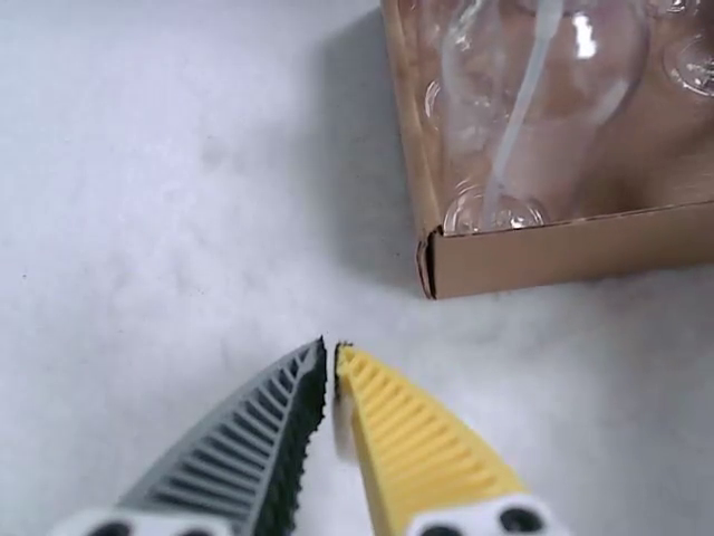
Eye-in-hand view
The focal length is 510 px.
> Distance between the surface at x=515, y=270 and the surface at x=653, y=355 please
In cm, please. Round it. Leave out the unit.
5
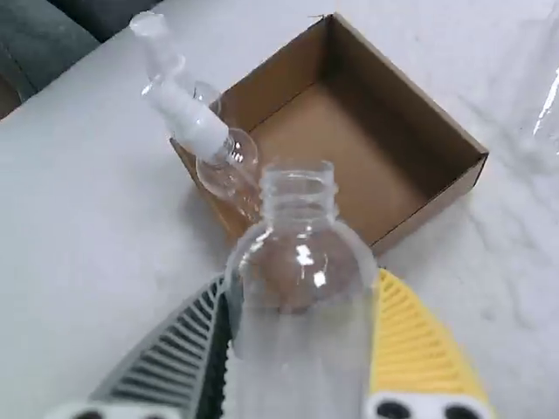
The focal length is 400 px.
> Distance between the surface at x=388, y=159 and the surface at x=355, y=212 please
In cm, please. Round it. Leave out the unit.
4
